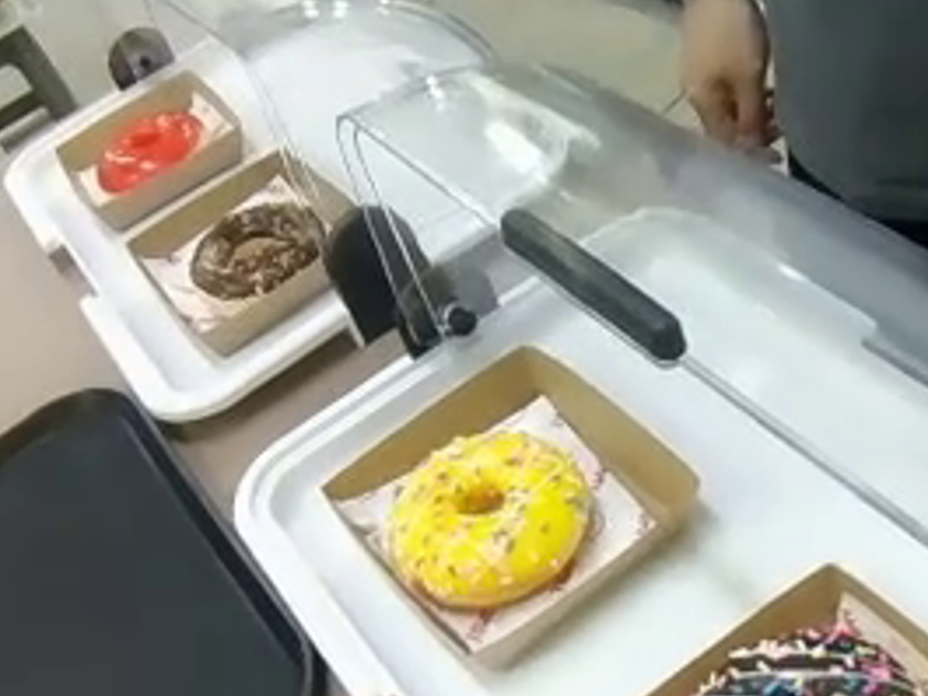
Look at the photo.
<question>What would you say the width of the yellow donut is (centimeters)? Tell me briefly.</question>
<answer>roughly 9 centimetres</answer>
